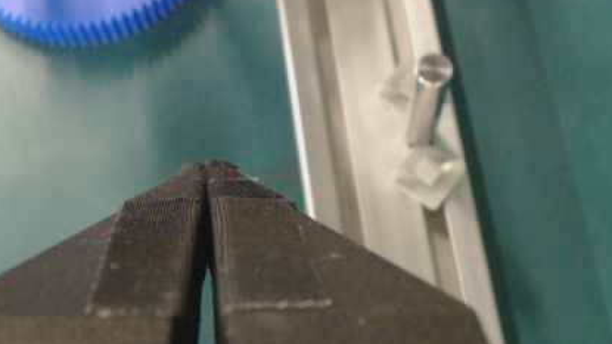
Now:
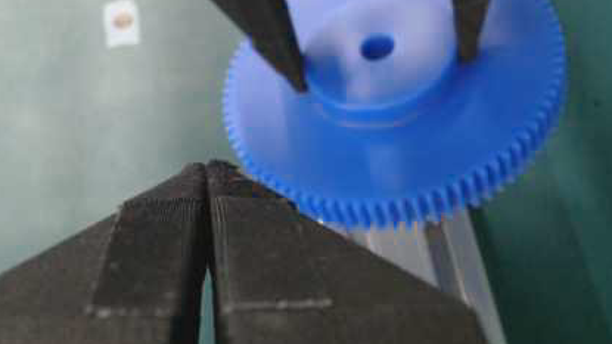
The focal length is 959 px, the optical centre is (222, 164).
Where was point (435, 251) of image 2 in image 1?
[433, 240]
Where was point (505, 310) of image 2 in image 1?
[503, 305]
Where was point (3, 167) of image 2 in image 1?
out of view
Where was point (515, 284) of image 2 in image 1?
[516, 275]
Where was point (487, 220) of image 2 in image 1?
[490, 200]
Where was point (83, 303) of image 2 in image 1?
on the gripper
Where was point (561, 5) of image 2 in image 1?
out of view
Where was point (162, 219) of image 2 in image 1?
on the gripper
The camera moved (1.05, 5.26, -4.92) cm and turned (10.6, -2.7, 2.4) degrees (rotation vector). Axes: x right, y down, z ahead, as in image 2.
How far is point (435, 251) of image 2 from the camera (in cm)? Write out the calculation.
Same point in image 1: (433, 240)
Lens distortion: small
Without the rotation = (433, 240) rotated by (-10.6, 2.7, -2.4) degrees = (496, 415)
Shift in y = 415 - 251 = 164 px
Pixels from centre = 415 - 164 = 251 px
Depth = (focal length × move down - pixels from centre × move ahead) / shift = (959 × 5.26 - 251 × (-4.92)) / 164 = (5044.34 - (-1234.92)) / 164 = 6279.26 / 164 = 38.3 cm
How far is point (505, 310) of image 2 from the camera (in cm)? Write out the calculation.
Same point in image 1: (503, 305)
Lens distortion: small
Without the rotation = (503, 305) rotated by (-10.6, 2.7, -2.4) degrees = (577, 483)
Shift in y = 483 - 310 = 173 px
Pixels from centre = 483 - 164 = 319 px
Depth = (focal length × move down - pixels from centre × move ahead) / shift = (959 × 5.26 - 319 × (-4.92)) / 173 = (5044.34 - (-1569.48)) / 173 = 6613.82 / 173 = 38.2 cm
